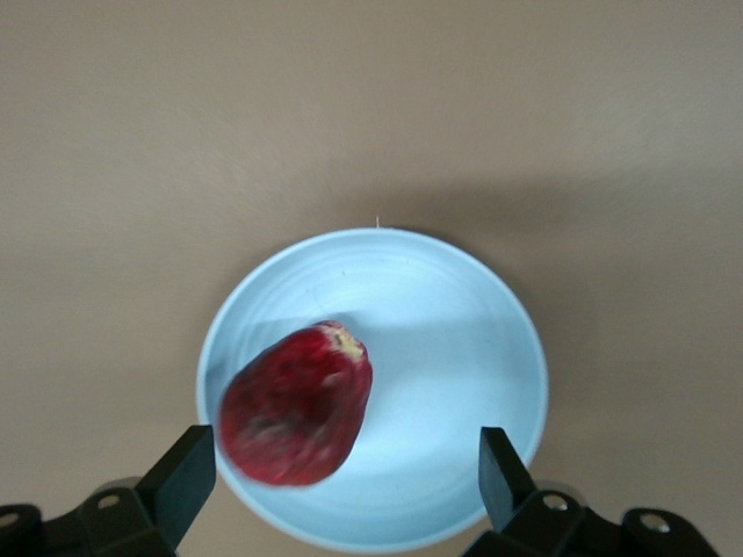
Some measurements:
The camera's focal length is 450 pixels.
Question: For a two-finger grasp, how wide is the dark red apple @ (296, 405) (inches)? Digits only.
Answer: 3.3

Question: The light blue plate @ (466, 348) or the dark red apple @ (296, 405), which one's closer?
Answer: dark red apple

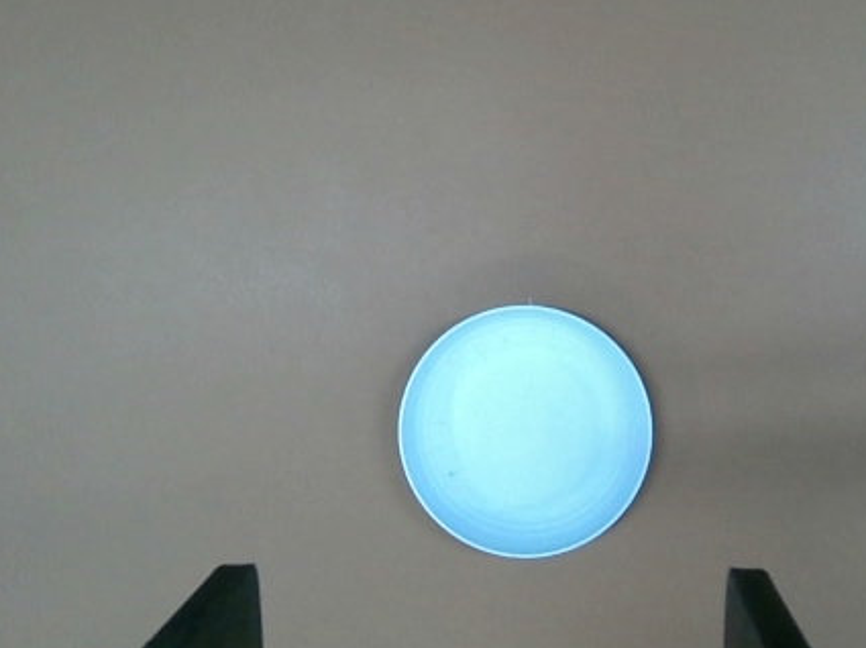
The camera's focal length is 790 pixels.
Question: For a two-finger grasp, how wide is the blue plate @ (526, 433) (inches)? Digits only.
Answer: 7.9

